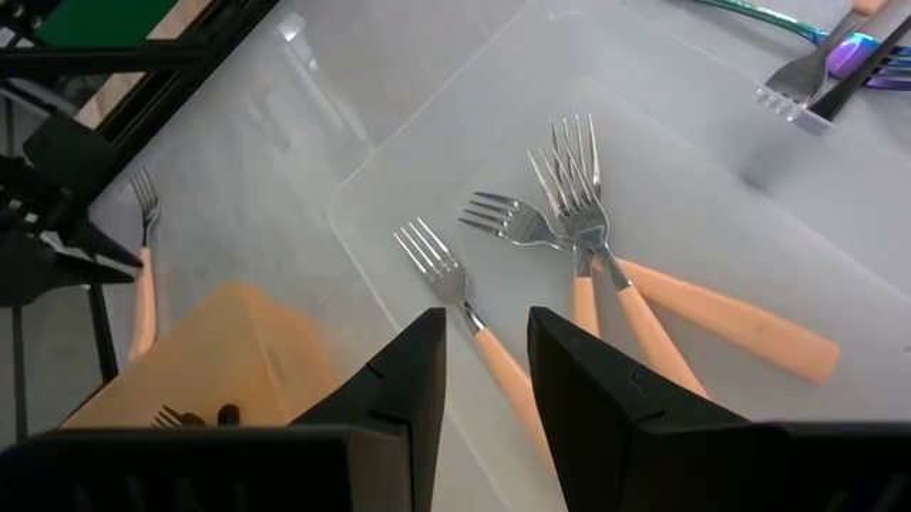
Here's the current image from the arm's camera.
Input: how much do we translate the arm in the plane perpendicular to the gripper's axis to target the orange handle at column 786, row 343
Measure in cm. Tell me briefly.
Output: 13.2 cm to the right and 5.0 cm down, roughly.
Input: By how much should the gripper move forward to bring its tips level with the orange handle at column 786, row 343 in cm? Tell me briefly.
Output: About 7.7 cm, forward only.
